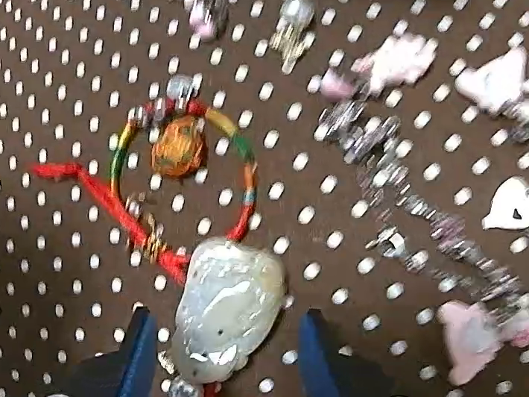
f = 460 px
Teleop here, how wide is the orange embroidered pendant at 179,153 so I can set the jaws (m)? 0.018 m.
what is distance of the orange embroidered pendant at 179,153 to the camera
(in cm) 14.2 cm.
